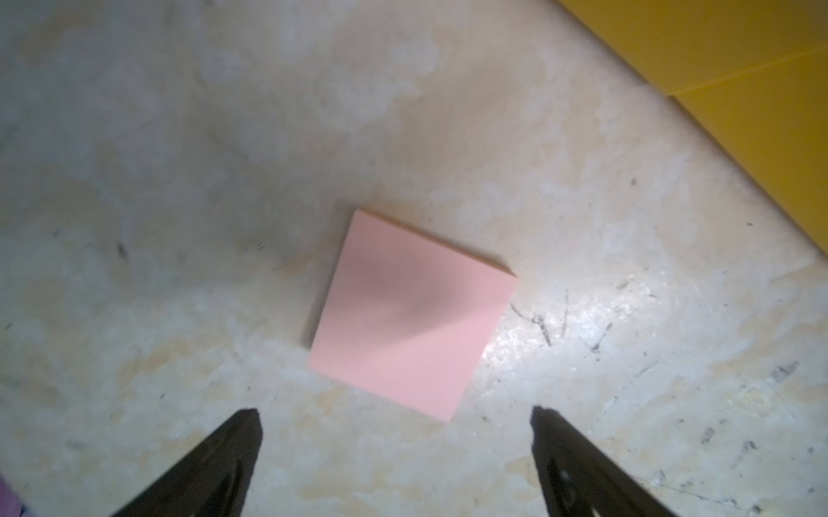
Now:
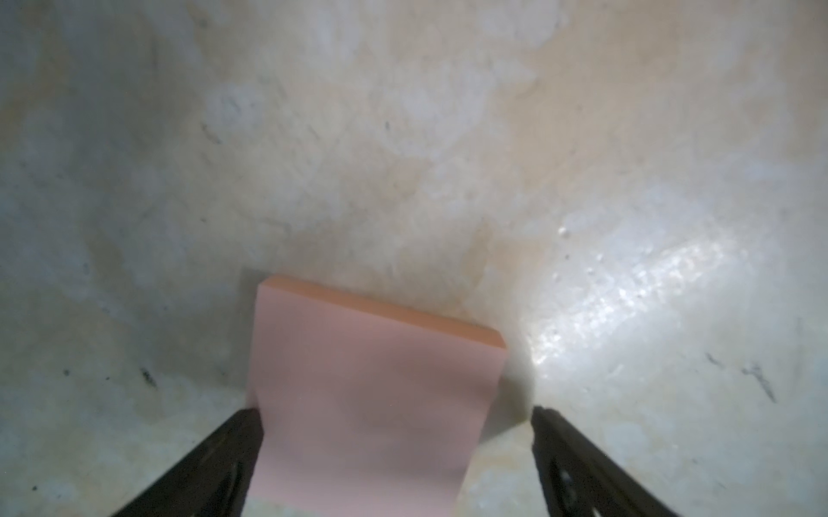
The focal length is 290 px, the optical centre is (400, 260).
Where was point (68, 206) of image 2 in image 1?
[84, 105]
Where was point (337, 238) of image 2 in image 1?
[280, 174]
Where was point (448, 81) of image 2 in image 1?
[367, 85]
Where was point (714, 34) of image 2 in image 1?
[527, 98]
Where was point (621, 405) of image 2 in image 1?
[455, 331]
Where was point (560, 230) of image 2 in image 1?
[428, 201]
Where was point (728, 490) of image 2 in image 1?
[517, 403]
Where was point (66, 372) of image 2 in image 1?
[55, 234]
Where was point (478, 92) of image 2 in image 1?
[385, 97]
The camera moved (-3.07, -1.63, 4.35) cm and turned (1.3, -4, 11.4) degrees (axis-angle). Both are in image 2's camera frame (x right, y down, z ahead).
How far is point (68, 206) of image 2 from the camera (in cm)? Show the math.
Match in image 1: (84, 105)
Lens distortion: small, but non-square pixels can throw off triangulation
Depth by eye ≈ 9.3 cm
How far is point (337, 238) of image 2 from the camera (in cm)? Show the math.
Match in image 1: (280, 174)
Lens distortion: small
Corrected for the turn = (280, 174) rotated by (-1.3, 4, -11.4) degrees = (290, 206)
Parallax in x = 290 - 337 = -47 px
Pixels from centre = 290 - 400 = -110 px
Depth = (focal length * move right - pixels from centre * move ahead) / parallax = (290 * (-3.07) - (-110) * 4.35) / (-47) = (-890.3 - (-478.5)) / (-47) = -411.8 / (-47) = 8.8 cm
